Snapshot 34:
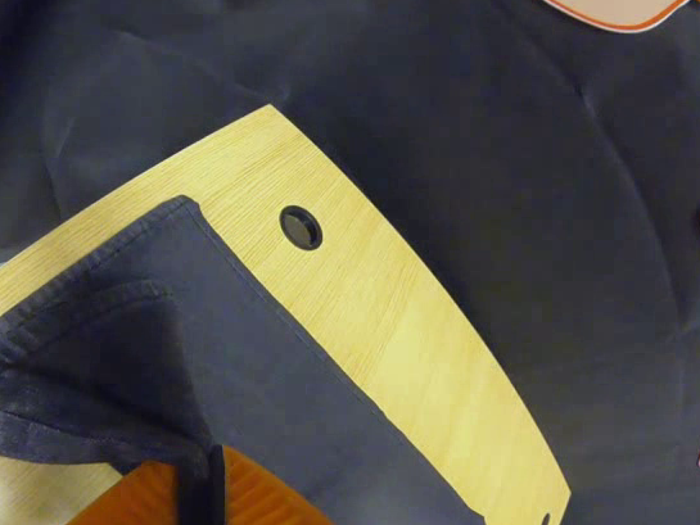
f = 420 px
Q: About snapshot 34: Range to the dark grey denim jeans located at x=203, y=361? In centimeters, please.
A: Around 28.5 cm.
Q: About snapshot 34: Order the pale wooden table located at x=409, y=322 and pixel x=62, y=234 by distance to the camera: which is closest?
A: It looks like pixel x=62, y=234 is nearer.
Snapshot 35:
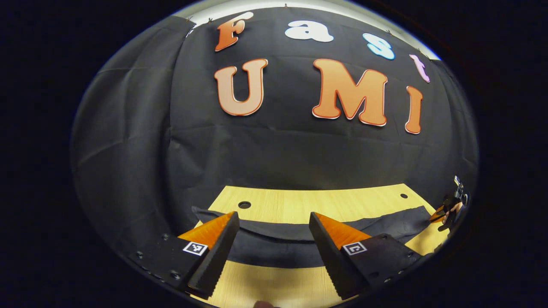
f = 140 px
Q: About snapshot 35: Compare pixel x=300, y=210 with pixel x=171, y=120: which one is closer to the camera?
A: Should be pixel x=300, y=210.
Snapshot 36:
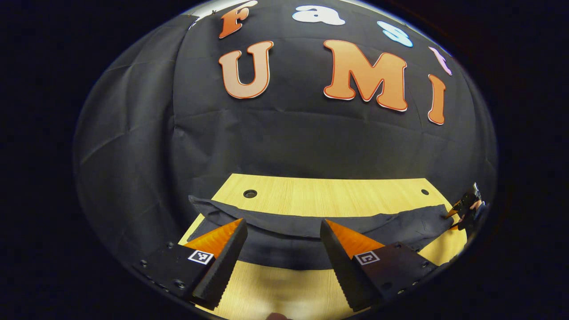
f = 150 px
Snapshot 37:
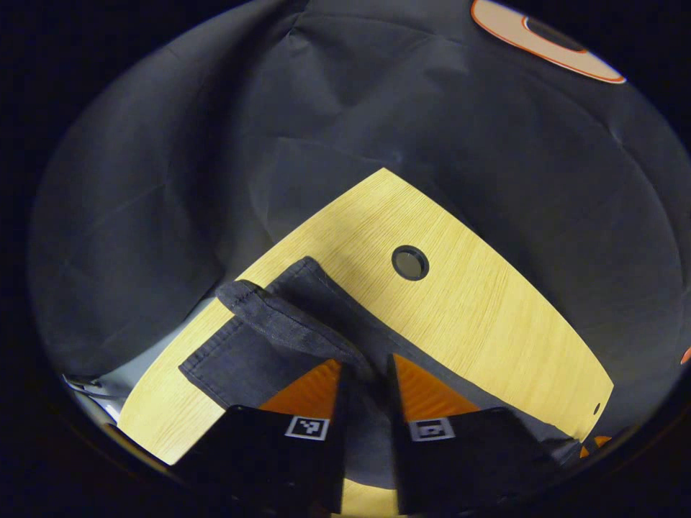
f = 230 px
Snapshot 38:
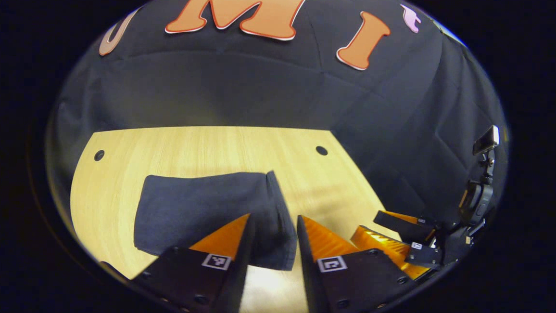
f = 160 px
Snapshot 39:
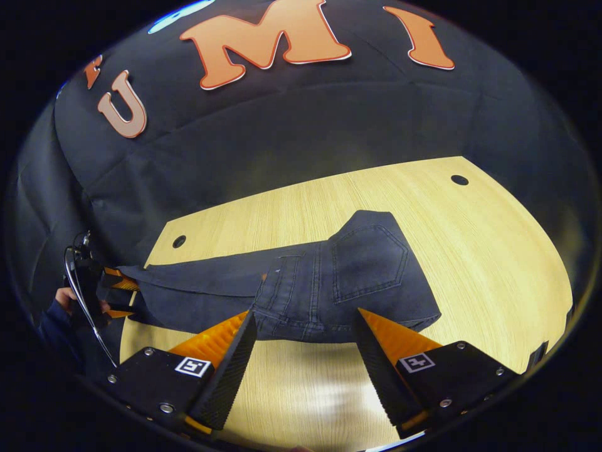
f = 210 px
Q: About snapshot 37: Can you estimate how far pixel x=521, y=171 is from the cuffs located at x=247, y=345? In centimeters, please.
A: Looks like 46.9 cm.
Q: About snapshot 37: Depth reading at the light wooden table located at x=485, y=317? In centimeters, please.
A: About 28.6 cm from the camera.
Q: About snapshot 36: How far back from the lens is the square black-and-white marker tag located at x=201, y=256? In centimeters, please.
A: It's about 6.5 cm away.
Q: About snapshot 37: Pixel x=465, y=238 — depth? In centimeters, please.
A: Estimated at 35.4 cm.
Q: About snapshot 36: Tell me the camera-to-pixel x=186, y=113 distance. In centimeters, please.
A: 59.6 cm from the camera.
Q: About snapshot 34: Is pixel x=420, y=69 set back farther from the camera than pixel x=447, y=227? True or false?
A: false
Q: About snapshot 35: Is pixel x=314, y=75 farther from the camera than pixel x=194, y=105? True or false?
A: false
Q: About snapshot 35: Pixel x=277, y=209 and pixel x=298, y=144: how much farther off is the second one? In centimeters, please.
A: 9.1 cm behind.
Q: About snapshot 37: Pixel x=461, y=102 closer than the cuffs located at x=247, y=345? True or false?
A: false
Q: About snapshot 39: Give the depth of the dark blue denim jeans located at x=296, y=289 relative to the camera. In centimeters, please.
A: I'd say 28.9 cm.
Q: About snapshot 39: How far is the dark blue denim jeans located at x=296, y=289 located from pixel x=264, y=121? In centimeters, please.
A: Best guess: 45.7 cm.
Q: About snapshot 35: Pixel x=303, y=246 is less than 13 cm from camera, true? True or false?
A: false
